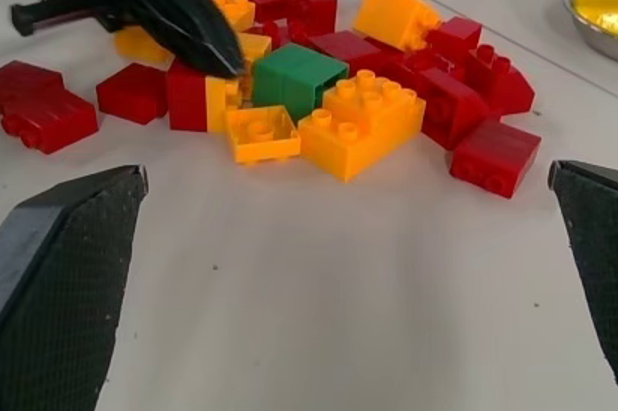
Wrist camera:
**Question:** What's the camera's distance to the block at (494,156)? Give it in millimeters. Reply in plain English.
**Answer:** The block at (494,156) sits 270 millimeters from the camera.

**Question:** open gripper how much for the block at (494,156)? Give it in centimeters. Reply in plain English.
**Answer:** Edge to edge, the block at (494,156) spans 3.2 centimeters.

